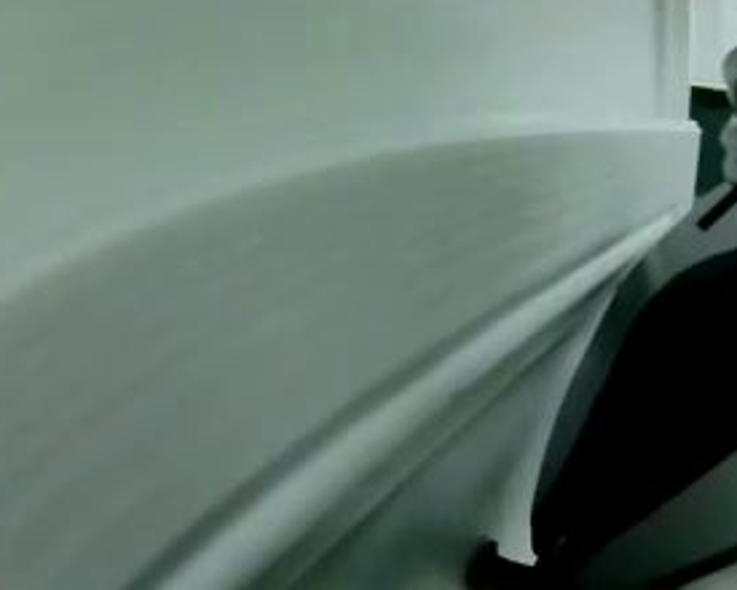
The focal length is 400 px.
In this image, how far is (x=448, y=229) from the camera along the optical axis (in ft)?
0.247

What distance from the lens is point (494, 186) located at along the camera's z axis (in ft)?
0.267

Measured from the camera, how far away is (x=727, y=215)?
0.098 metres

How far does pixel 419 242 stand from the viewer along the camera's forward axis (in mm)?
72

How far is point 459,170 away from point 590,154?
2.11 inches

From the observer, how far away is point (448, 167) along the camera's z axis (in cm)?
7.4

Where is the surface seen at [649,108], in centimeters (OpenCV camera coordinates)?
(9.2, -7.7, 12.7)

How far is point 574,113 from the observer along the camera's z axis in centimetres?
9.8

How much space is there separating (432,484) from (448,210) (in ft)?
0.187

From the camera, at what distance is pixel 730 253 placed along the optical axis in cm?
9.0

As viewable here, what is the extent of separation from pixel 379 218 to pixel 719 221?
111 mm

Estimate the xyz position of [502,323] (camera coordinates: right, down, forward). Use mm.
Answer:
(30, 6, 90)

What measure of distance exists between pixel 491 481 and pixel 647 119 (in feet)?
0.458

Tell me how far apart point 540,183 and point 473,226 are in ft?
0.083

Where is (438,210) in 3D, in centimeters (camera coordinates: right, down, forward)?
(1.1, -1.5, 7.3)

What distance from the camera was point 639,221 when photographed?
12.7cm

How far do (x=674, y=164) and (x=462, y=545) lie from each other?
0.559ft

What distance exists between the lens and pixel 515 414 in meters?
0.112
